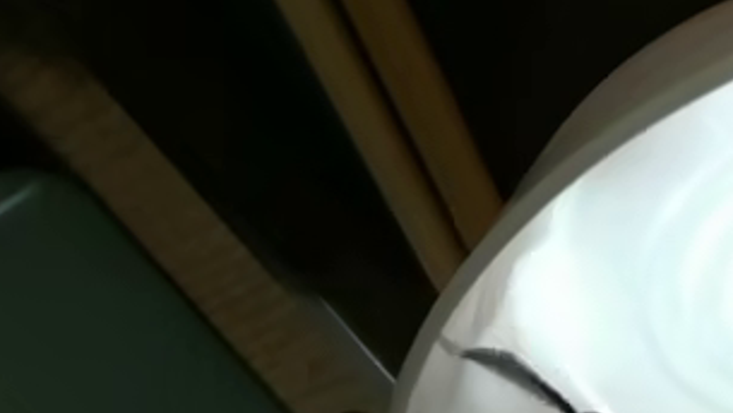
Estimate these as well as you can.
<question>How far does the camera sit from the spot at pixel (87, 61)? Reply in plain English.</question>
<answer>11.8 cm or so.</answer>
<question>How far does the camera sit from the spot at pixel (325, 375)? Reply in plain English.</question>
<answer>Approximately 14.2 cm.</answer>
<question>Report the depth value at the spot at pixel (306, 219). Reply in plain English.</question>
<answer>It's 12.4 cm away.</answer>
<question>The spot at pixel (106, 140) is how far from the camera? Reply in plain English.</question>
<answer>About 12.5 cm from the camera.</answer>
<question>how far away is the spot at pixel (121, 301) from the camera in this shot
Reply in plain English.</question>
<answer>Approximately 13.1 cm.</answer>
